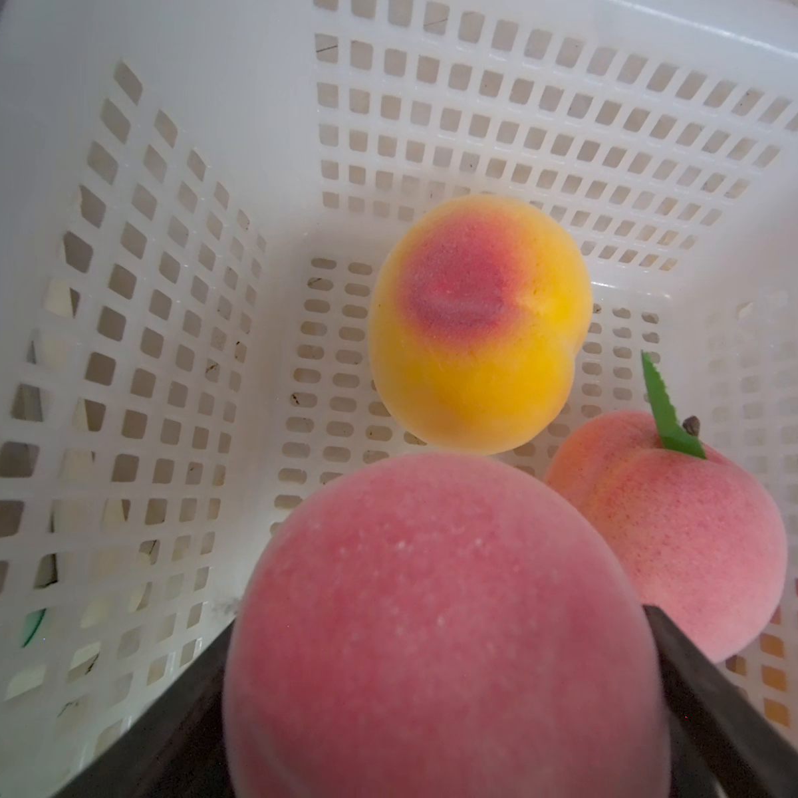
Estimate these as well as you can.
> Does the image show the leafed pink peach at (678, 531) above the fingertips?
yes
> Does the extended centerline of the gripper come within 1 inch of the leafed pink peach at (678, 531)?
no
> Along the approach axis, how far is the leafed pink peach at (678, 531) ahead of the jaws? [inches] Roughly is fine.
1
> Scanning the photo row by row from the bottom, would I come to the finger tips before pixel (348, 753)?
no
